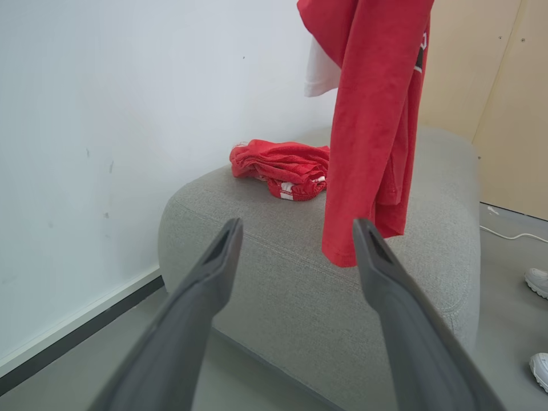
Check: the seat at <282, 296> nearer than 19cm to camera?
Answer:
nope
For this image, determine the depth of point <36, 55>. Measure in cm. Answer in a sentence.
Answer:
It's roughly 42.2cm from the lens.
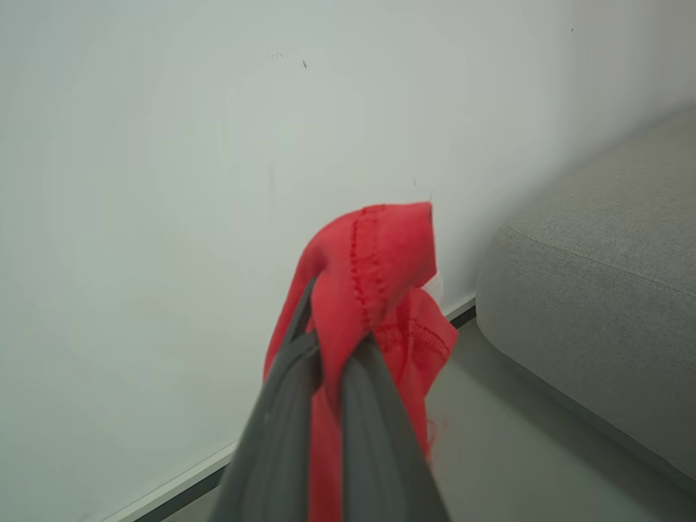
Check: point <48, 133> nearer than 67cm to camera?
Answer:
yep
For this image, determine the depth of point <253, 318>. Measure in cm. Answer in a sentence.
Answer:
It's roughly 53.7cm from the lens.
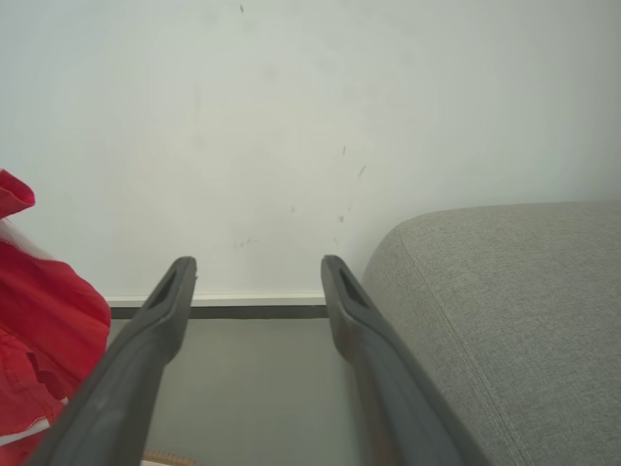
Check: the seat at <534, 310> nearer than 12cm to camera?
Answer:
nope
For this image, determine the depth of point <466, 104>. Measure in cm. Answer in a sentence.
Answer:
It's roughly 52.6cm from the lens.
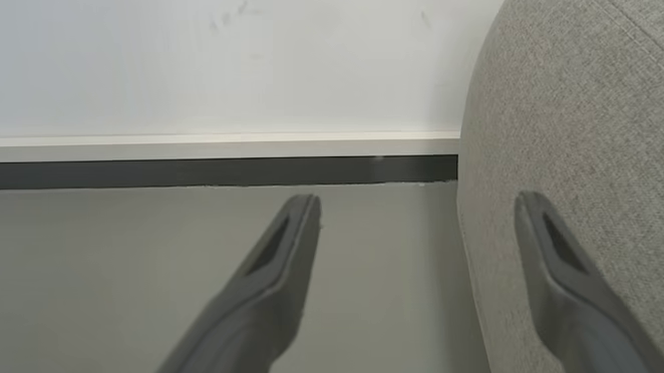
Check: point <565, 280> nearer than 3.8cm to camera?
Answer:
nope
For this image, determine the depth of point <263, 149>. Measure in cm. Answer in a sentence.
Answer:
It's roughly 56.4cm from the lens.
